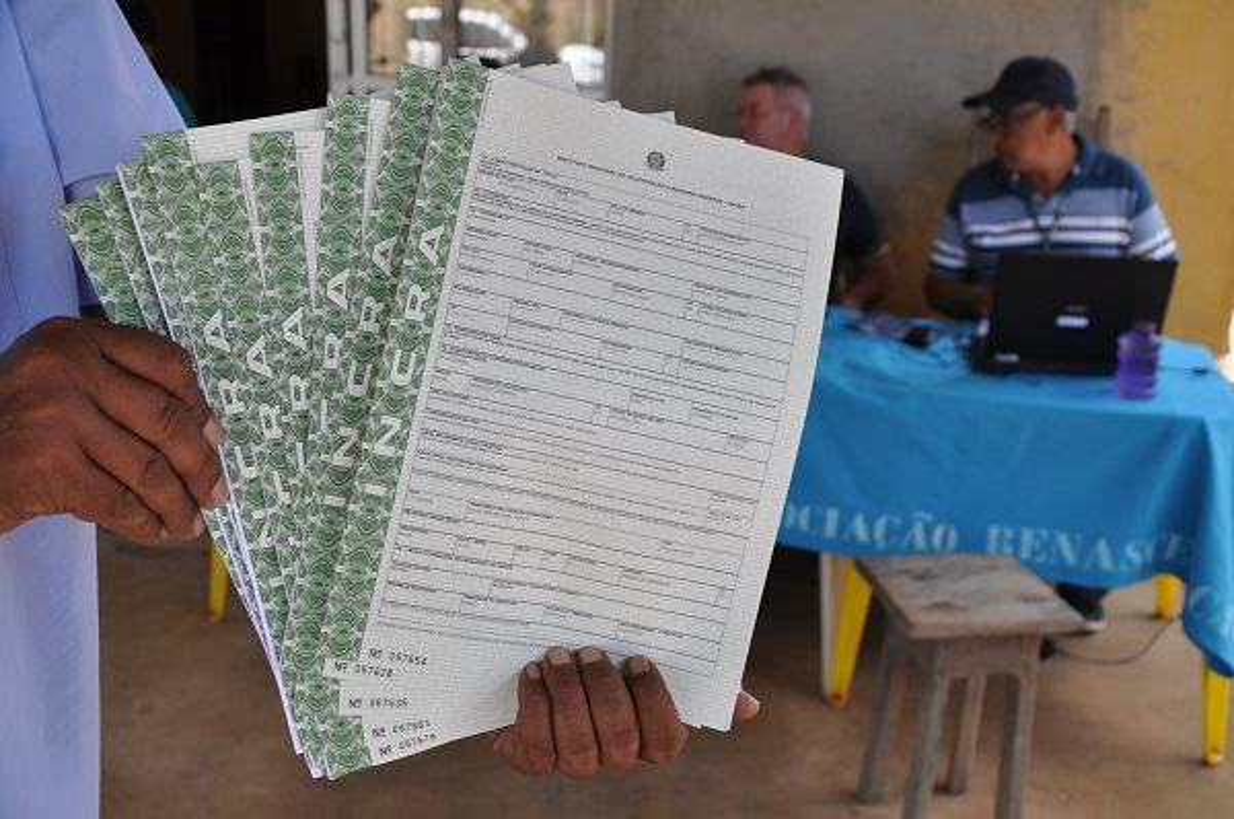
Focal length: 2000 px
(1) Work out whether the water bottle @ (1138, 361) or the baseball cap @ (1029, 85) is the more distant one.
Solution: The baseball cap
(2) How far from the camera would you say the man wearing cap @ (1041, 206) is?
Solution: 13.6 ft
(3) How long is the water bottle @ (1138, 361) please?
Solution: 0.4 ft
